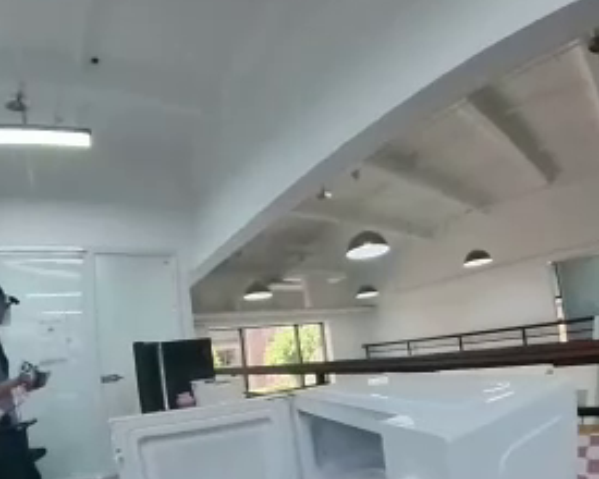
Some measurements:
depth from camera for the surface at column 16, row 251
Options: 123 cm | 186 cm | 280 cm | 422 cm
280 cm
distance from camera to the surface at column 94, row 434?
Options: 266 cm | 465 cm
266 cm
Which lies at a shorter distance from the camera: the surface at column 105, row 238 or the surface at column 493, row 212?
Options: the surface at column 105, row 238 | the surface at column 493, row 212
the surface at column 105, row 238
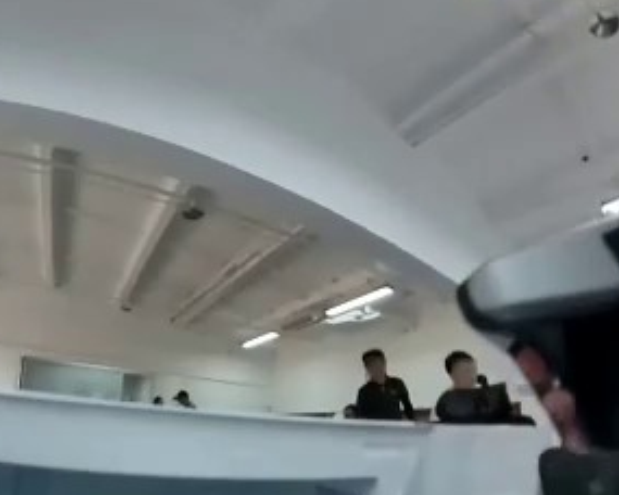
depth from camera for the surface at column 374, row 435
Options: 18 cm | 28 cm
18 cm
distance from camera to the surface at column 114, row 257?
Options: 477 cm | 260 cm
477 cm
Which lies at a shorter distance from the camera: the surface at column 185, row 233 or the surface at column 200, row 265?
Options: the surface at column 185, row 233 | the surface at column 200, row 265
the surface at column 185, row 233
